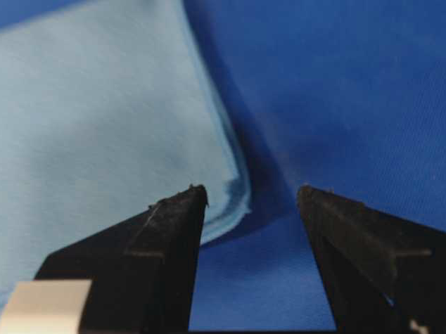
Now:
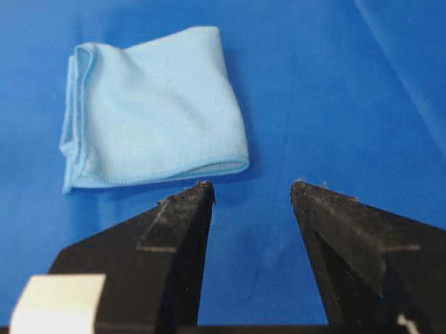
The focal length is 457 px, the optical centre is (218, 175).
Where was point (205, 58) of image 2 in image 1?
out of view
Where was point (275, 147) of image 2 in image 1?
hidden
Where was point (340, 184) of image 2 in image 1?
hidden
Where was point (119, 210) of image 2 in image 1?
out of view
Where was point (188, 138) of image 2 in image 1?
out of view
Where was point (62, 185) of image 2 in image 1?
out of view
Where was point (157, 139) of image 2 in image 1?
out of view
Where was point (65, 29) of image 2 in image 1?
out of view
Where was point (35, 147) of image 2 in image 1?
out of view
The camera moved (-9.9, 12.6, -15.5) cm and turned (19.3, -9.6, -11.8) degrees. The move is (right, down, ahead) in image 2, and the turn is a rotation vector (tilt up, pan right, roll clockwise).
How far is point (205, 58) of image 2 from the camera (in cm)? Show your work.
Match in image 1: out of view, so can't triangulate
Estimated depth ≈ 39.8 cm
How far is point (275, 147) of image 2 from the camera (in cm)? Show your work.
Match in image 1: hidden, so can't triangulate
Estimated depth ≈ 36.0 cm
